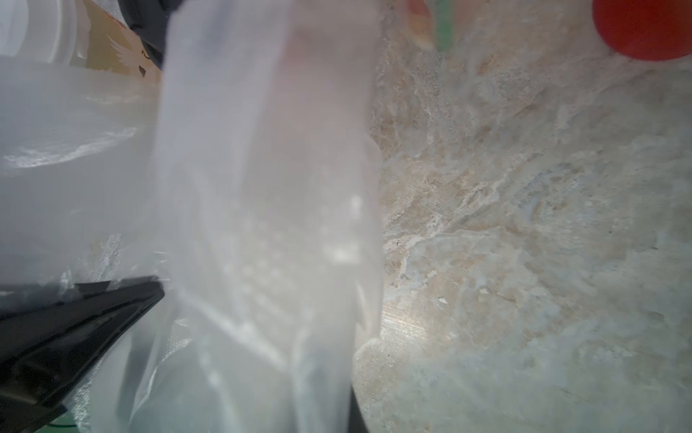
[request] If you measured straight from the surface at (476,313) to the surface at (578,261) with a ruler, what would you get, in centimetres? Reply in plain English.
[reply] The distance of the surface at (476,313) from the surface at (578,261) is about 10.8 centimetres.
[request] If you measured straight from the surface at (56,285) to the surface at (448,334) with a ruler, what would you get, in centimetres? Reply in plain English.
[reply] The distance of the surface at (56,285) from the surface at (448,334) is about 33.1 centimetres.
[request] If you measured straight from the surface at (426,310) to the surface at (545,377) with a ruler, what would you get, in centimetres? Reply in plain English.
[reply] The distance of the surface at (426,310) from the surface at (545,377) is about 13.0 centimetres.
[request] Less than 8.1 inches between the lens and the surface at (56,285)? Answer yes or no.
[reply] yes
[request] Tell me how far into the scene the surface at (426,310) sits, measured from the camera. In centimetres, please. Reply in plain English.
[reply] In this image, the depth of the surface at (426,310) is roughly 28.2 centimetres.
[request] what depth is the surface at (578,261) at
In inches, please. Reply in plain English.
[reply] The distance from the camera to the surface at (578,261) is 9.5 inches.
